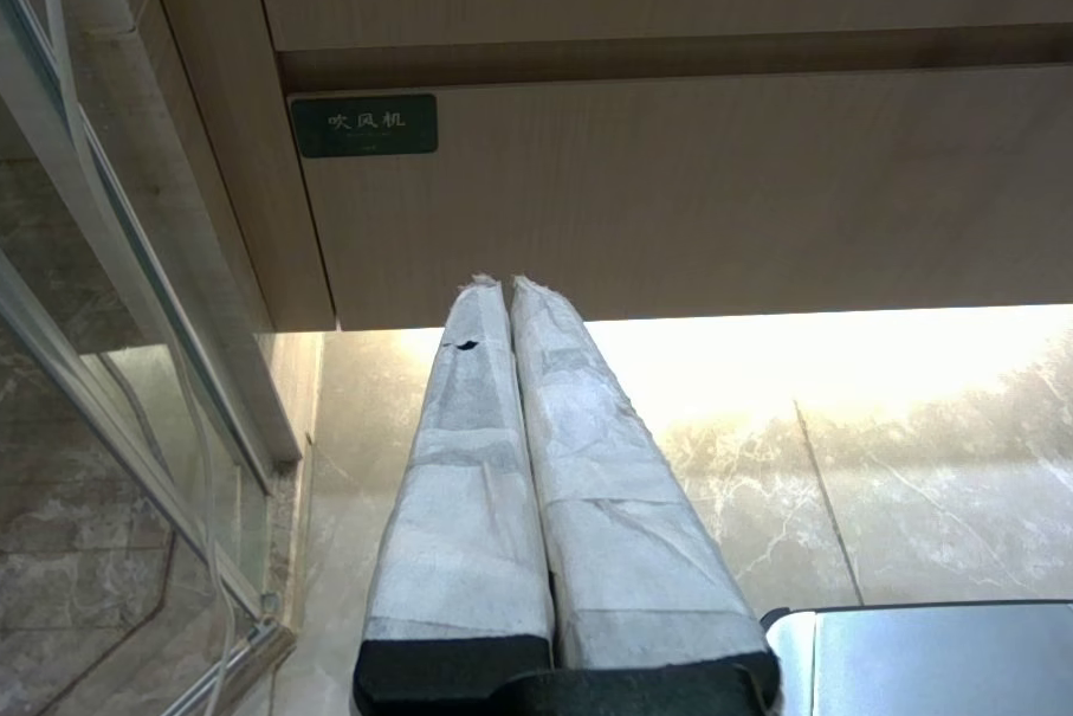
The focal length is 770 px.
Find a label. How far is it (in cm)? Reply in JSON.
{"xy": [341, 124], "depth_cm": 55.0}
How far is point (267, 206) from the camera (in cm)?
61.4
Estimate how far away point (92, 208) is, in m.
0.41
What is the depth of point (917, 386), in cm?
94.7
